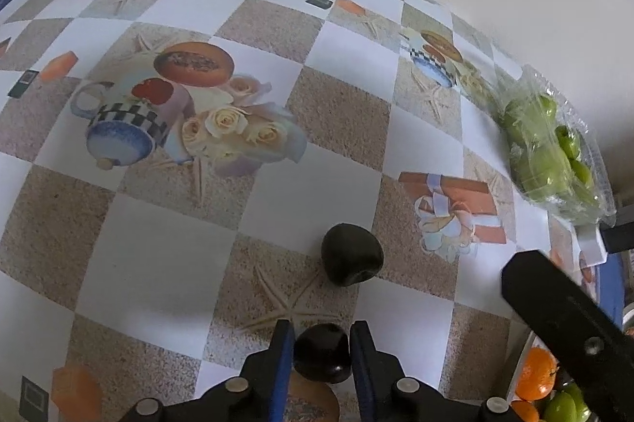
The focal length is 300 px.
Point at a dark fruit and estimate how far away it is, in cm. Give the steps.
Location: (351, 253)
Opposite edges: (342, 223), (360, 281)
Size in the image = sqrt((360 - 342)^2 + (281 - 223)^2) = 61 px
True size: about 2.8 cm
Depth = focal length * true size / size in the image = 300 * 2.8 / 61 = 13.8 cm
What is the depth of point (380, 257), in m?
0.136
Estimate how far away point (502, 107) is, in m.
0.247
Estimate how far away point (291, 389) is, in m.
0.131
